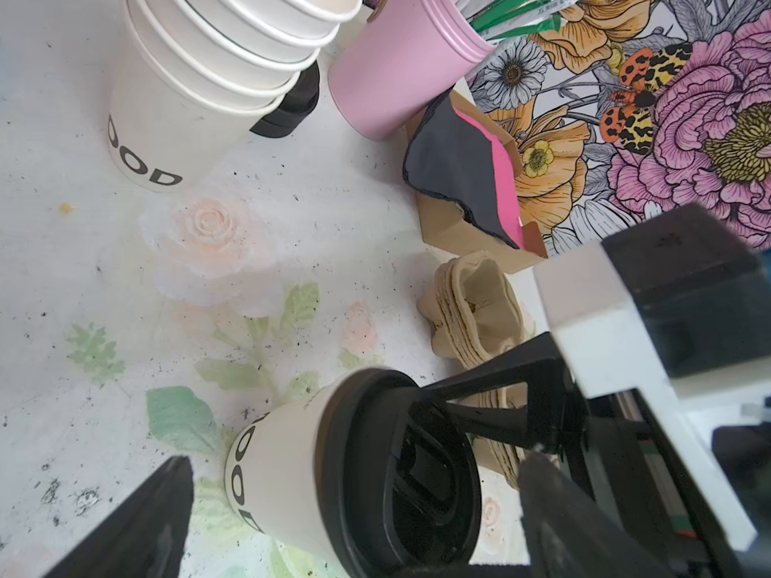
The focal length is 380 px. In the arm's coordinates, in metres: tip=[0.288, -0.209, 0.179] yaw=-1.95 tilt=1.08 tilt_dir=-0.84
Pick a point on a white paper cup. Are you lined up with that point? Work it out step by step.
White paper cup: at (218, 7)
Where the gripper would land, going straight down: (162, 467)
Error right in the picture ≈ -0.050 m (as if seen from straight overhead; perspective puts the point's pixel right of the landing spot)
Error up in the picture ≈ 0.162 m
Picture right, in the arm's axes = (cos(yaw), sin(yaw)) = (cos(-1.95), sin(-1.95)) = (-0.370, -0.929)
Picture up, in the arm's axes = (-sin(yaw), cos(yaw)) = (0.929, -0.370)
Move = error right × picture right + error up × picture up = -0.050 × (-0.370, -0.929) + 0.162 × (0.929, -0.370) = (0.169, -0.013) m
New position = tip + move = (0.288, -0.209) + (0.169, -0.013) = (0.457, -0.222) m
Length of the move = √(0.169² + (-0.013)²) = 0.169 m
Lined up (within 0.02 m)? 0.169 ≥ 0.02, so no
